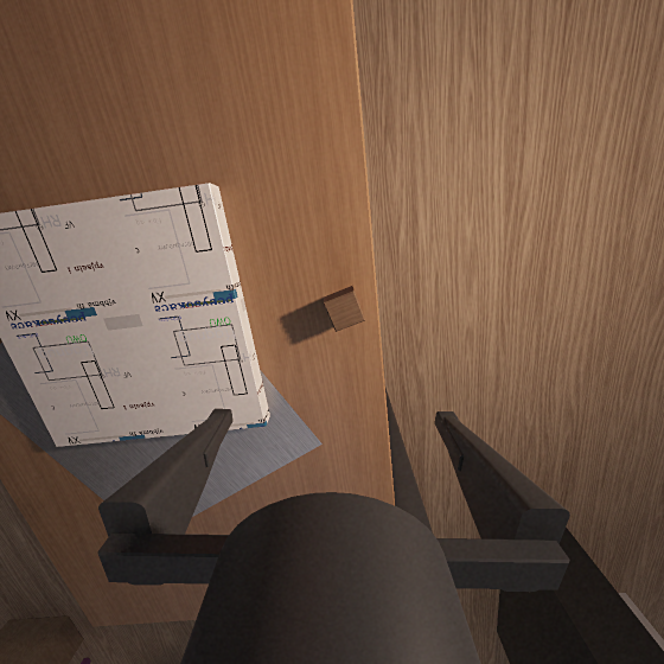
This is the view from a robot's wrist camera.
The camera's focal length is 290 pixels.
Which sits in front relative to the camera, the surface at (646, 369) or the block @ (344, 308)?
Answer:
the block @ (344, 308)
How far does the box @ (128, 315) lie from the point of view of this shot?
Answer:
297 mm
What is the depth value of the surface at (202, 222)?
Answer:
268 mm
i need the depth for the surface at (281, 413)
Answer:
359 mm
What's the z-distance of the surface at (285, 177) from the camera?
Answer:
276 mm
